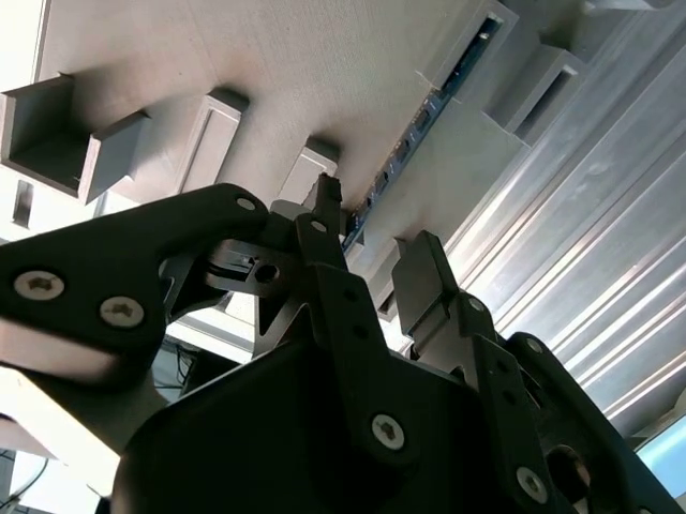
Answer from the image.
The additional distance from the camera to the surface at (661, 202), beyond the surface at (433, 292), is 84 mm.
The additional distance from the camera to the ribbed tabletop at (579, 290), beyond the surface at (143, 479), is 197 mm.
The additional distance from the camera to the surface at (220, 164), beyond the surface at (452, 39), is 33 mm.
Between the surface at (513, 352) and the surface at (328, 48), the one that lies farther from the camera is the surface at (328, 48).
